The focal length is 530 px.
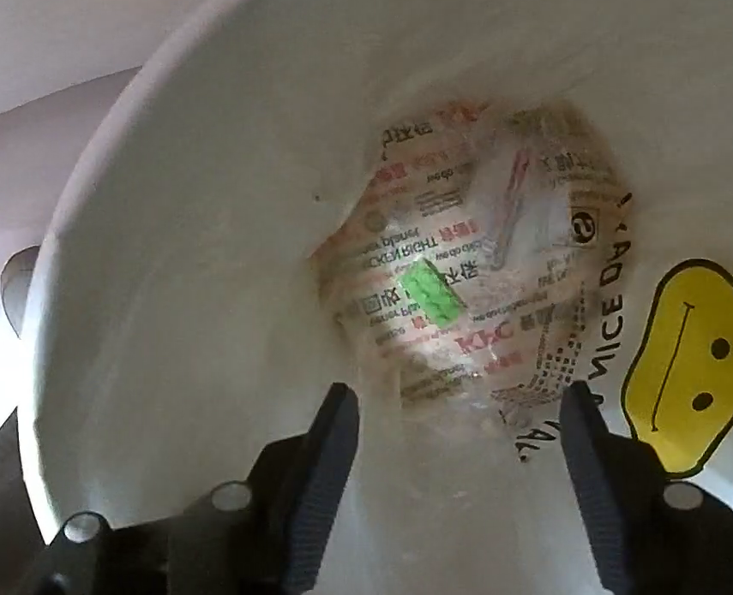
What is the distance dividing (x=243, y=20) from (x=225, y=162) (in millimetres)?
32

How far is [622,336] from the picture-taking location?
0.899ft

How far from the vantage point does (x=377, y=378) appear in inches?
12.68

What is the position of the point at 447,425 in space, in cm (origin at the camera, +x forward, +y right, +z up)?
(30.8, 4.7, -7.8)

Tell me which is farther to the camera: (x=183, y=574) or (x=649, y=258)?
(x=649, y=258)

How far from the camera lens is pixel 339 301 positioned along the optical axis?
34.7cm

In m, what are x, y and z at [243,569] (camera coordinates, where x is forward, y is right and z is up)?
(0.069, -0.020, -0.040)

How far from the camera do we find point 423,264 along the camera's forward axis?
0.35 metres

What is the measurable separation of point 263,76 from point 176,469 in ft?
0.33

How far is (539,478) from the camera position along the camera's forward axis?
24.7cm

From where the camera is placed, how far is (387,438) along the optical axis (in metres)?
0.28

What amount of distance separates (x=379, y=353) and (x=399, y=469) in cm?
10.5

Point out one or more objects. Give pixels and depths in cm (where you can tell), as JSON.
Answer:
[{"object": "white bag", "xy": [184, 300]}, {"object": "printed wrapper", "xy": [476, 248], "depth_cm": 34.5}, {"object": "green block", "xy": [430, 295], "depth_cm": 35.2}]

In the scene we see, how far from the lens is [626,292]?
276mm

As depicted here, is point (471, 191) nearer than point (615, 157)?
No

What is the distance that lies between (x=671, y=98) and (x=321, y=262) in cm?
22.9

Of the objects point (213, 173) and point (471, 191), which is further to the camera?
point (471, 191)

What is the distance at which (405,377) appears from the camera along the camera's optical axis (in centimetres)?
34.5
